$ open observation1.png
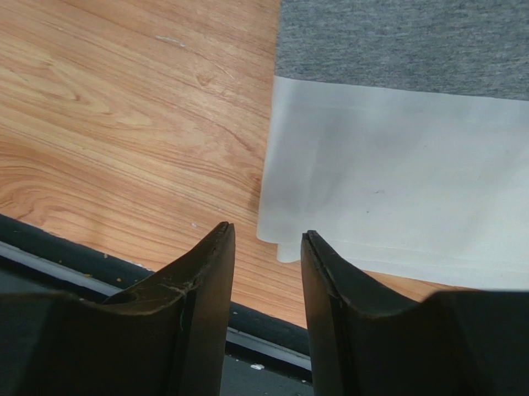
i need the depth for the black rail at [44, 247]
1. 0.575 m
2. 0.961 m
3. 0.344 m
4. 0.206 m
4. 0.206 m
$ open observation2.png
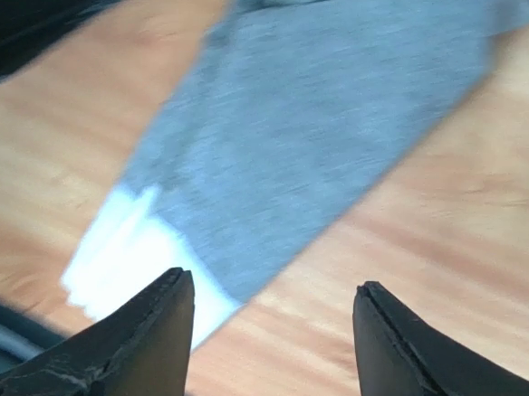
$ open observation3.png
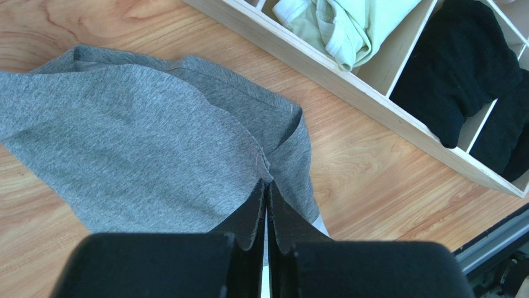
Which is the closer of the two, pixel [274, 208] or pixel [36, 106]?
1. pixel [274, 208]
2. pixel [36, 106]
1. pixel [274, 208]
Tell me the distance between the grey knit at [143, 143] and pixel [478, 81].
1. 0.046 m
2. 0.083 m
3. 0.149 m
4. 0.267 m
4. 0.267 m
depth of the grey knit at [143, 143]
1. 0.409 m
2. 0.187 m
2. 0.187 m
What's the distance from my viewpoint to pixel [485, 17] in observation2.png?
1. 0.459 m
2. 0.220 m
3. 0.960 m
2. 0.220 m
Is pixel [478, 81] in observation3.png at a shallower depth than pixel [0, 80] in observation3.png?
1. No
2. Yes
1. No
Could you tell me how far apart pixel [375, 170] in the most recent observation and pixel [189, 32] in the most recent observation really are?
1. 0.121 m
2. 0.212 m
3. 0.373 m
2. 0.212 m
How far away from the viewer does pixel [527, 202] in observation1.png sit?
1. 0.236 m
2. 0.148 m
2. 0.148 m
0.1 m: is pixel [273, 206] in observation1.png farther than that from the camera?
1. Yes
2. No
1. Yes
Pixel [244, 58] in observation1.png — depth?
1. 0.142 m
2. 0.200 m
1. 0.142 m
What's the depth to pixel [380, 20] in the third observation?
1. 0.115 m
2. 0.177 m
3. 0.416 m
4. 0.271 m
2. 0.177 m
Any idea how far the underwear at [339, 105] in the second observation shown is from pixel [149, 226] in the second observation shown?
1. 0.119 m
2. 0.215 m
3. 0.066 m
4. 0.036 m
1. 0.119 m
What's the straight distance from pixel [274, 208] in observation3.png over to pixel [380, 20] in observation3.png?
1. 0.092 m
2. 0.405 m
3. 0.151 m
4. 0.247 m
3. 0.151 m
